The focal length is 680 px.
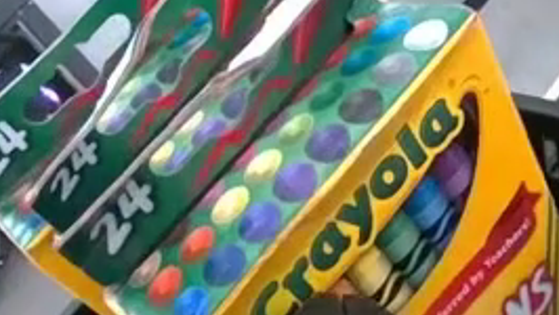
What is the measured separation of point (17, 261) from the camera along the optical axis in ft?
7.38

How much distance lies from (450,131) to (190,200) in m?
0.05

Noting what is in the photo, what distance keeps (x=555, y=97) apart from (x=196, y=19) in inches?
13.20

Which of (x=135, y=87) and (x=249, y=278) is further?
(x=135, y=87)

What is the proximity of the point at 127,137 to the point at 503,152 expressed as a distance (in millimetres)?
71

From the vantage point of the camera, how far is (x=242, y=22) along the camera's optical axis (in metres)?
0.14

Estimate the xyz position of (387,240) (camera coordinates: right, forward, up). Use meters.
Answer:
(0.019, 0.118, -0.015)

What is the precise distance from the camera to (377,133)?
111 millimetres

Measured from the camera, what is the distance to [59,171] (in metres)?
0.13

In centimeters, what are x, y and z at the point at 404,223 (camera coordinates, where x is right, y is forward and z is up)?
(2.2, 11.9, -1.2)

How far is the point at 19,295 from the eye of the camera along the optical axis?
2.10m

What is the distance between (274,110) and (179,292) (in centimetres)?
3.8

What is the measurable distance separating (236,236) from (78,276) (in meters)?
0.03

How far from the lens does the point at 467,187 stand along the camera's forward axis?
126mm

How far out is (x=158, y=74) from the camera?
5.26 inches

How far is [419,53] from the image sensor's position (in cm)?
11.6

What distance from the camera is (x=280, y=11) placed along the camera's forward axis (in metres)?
0.14

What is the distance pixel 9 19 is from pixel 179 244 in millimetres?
2479

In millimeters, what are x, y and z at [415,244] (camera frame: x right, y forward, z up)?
(24, 122, -16)

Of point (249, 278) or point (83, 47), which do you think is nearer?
point (249, 278)

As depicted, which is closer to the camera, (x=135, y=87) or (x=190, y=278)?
(x=190, y=278)
